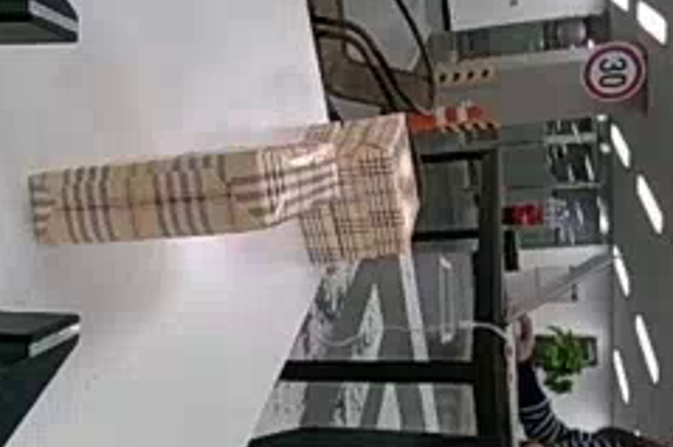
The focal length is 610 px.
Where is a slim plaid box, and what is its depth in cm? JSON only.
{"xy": [198, 195], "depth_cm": 23.2}
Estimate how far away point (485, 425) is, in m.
1.10
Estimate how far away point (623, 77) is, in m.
4.60
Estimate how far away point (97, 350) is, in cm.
28.6
